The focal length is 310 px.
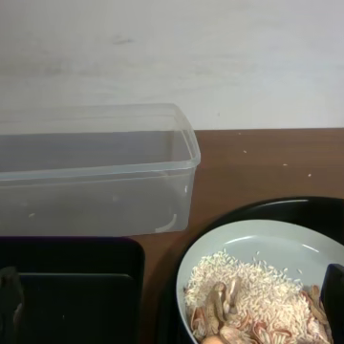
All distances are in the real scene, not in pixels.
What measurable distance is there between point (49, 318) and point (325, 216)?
32.0 cm

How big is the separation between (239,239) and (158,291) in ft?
0.345

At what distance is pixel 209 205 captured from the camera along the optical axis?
0.412 meters

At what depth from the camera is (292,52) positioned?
22.49 inches

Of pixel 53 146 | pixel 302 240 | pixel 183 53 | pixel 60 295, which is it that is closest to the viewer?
pixel 60 295

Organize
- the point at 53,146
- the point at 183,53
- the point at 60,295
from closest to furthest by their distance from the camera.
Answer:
1. the point at 60,295
2. the point at 53,146
3. the point at 183,53

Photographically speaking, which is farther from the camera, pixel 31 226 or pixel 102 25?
pixel 102 25

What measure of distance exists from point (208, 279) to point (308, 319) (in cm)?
8.8

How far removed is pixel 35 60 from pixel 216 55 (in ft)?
1.060

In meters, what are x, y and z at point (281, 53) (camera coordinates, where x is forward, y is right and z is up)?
(0.571, 0.203, 0.219)

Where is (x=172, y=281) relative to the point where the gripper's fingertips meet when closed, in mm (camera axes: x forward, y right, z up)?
(196, 1, -69)

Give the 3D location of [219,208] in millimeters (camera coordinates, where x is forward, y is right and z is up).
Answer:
(404, 62, -48)

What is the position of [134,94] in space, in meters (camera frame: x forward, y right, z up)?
(0.592, -0.071, 0.146)

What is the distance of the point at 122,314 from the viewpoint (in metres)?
0.269

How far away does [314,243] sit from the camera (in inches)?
12.87

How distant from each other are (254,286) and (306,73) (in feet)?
1.540

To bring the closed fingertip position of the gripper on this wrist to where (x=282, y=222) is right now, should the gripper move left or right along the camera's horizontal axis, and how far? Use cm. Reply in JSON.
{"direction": "right", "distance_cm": 12.3}

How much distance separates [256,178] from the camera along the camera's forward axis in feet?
1.545

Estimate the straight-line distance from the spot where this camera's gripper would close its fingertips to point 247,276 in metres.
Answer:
0.218

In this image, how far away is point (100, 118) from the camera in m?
0.467

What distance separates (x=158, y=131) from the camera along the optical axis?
0.477 m

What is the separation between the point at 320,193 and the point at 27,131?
441 mm

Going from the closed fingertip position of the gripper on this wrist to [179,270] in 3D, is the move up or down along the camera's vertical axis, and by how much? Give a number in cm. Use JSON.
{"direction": "down", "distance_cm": 5.8}

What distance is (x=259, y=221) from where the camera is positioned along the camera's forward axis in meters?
0.345

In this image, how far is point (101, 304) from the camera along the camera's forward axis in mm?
277

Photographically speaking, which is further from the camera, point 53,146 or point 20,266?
point 53,146

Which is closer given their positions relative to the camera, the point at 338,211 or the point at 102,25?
the point at 338,211
